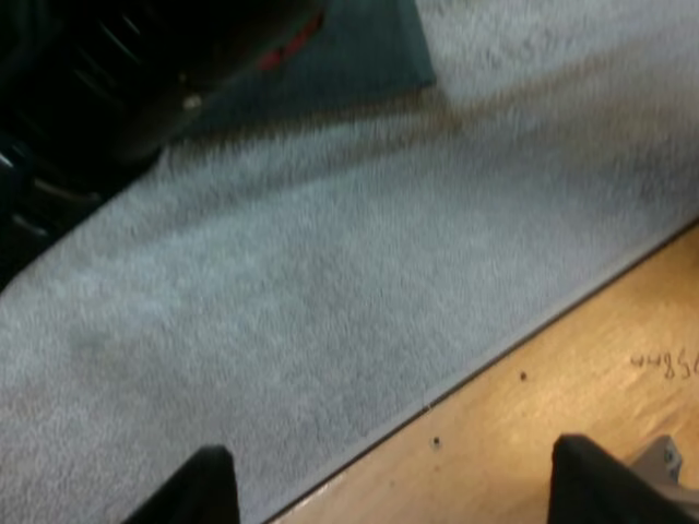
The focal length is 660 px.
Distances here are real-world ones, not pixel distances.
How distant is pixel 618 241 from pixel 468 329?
0.407 ft

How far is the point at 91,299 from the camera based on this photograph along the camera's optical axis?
29.7 cm

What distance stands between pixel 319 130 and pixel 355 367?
0.125 m

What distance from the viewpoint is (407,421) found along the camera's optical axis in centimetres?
34.4

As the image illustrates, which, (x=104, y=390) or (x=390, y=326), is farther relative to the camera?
(x=390, y=326)

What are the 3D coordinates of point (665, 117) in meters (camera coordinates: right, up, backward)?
(0.202, 0.105, -0.449)

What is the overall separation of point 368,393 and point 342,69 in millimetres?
173

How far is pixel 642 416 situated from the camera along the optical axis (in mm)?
403

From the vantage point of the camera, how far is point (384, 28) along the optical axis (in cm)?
37.0

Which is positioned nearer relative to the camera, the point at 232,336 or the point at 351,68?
the point at 232,336

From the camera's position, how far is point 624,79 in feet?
1.441

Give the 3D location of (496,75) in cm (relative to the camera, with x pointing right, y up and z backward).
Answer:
(7.9, 11.9, -40.0)

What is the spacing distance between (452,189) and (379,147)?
0.049 metres

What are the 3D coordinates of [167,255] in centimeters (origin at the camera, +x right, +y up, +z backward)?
(-9.2, 0.8, -31.2)

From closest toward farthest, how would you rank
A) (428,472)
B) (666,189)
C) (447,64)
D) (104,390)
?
1. (104,390)
2. (428,472)
3. (447,64)
4. (666,189)

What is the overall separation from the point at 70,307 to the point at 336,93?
17.1 centimetres

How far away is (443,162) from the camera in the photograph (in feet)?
1.235

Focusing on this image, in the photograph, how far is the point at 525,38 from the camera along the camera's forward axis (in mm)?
413

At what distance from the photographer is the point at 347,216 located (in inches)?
13.73

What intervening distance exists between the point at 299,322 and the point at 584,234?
0.622ft

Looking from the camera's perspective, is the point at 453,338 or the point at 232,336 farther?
the point at 453,338

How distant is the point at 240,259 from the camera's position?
324 mm

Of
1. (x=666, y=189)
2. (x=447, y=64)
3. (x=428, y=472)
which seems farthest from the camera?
(x=666, y=189)
